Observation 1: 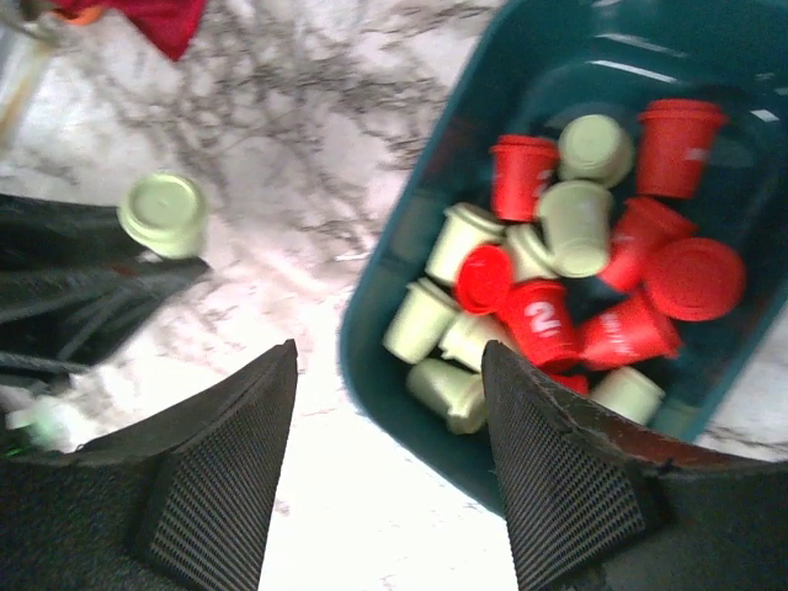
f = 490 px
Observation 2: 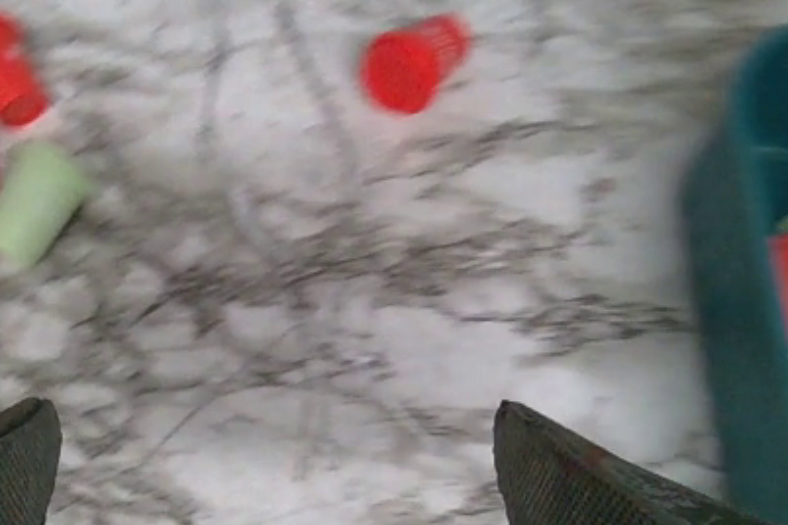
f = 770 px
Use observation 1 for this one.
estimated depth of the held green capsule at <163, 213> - 20.8 cm
